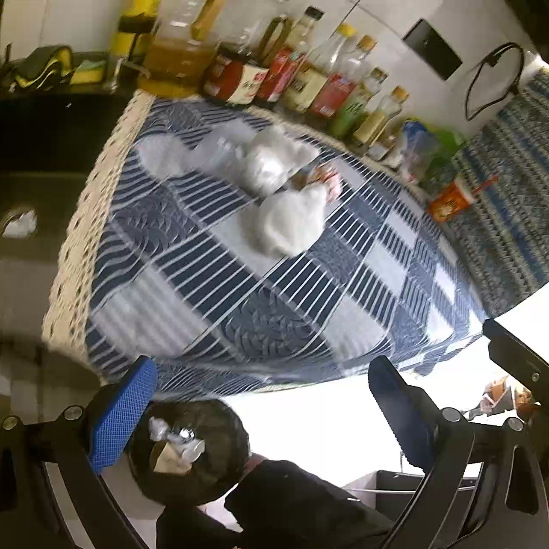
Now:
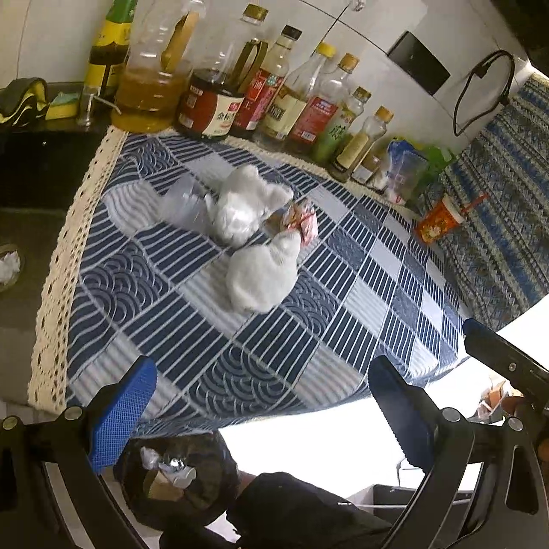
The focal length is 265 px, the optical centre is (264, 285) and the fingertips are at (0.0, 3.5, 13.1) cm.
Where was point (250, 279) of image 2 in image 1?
[281, 221]
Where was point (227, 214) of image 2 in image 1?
[257, 165]
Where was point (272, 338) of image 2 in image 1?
[300, 282]
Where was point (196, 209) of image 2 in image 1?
[228, 158]
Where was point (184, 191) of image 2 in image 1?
[216, 140]
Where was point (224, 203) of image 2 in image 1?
[255, 155]
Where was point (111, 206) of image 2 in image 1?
[141, 155]
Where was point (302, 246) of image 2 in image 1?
[326, 203]
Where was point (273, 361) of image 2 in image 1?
[301, 303]
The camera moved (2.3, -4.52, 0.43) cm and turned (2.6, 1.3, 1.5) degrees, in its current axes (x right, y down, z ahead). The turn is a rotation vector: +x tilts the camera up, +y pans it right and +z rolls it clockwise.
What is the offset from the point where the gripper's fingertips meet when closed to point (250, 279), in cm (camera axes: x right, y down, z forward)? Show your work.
In image 1: (281, 221)
Lens distortion: small
With the camera's turn undone = (281, 221) rotated by (-2.6, -1.3, -1.5) degrees = (273, 233)
Parallax in y = 233 - 279 = -46 px
Pixels from centre = 233 - 285 = -52 px
Depth = (focal length * move down - pixels from centre * move ahead) / parallax = (265 * (-4.52) - (-52) * 0.43) / (-46) = (-1197.8 - (-22.36)) / (-46) = -1175.44 / (-46) = 25.6 cm
Right of the camera = (x - centre x) * depth / focal length = (250 - 264) * 25.6 / 265 = -1.4 cm
Down from the camera = (y - centre y) * depth / focal length = (279 - 285) * 25.6 / 265 = -0.6 cm
From the fingertips = (right, down, depth) - fingertips = (-1.4, -0.6, 25.6) - (0.0, 3.5, 13.1) = (-1.4, -4.1, 12.5) cm
Would the fingertips close on that exact spot? no
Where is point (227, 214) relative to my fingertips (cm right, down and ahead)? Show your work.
In image 1: (257, 165)
Lens distortion: too large to triangulate
Depth by eye ≈ 27.2 cm
Right of the camera ≈ -3.9 cm
Down from the camera ≈ -7.5 cm
From the fingertips = (right, down, depth) - fingertips = (-3.9, -7.5, 27.2) - (0.0, 3.5, 13.1) = (-3.9, -11.0, 14.1) cm
Would the fingertips close on that exact spot? no
